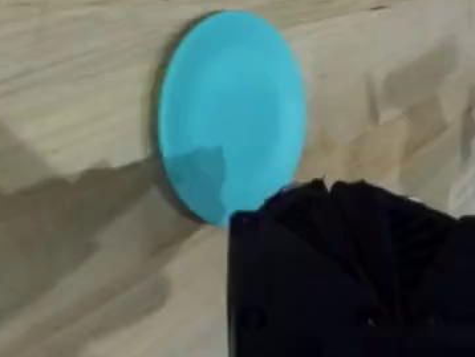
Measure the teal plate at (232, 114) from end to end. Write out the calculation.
True size ≈ 11.2 cm
Opposite edges: (228, 11), (228, 223)
Apparent size = 223 − 11 = 212 px
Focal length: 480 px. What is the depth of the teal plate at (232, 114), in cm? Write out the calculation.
Distance = focal length × true size / apparent size = 480 × 11.2 / 212 = 25.4 cm
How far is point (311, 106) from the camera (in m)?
0.321
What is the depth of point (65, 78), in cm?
19.5
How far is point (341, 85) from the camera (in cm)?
34.5
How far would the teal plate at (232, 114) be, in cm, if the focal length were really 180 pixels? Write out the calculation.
Distance = focal length × true size / apparent size = 180 × 11.2 / 212 = 9.5 cm
